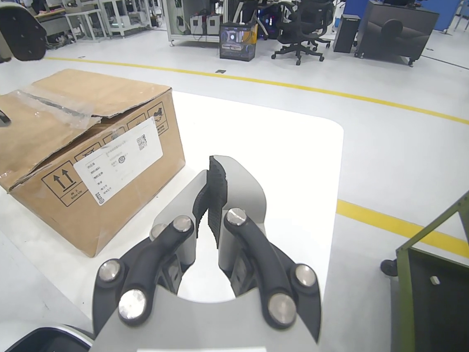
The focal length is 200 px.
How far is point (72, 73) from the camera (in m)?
0.402
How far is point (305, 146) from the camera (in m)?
0.441
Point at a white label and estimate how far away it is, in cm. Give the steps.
Location: (106, 170)
Edges: (85, 185), (158, 137)
Size in the image = √((158 - 85)² + (185 - 137)²) = 87 px
Actual size ≈ 12.4 cm
Distance = focal length · actual size / size in the image = 200 · 12.4 / 87 = 28.5 cm
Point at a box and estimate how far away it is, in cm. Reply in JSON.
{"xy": [89, 146], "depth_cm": 23.0}
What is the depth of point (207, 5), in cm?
329.7
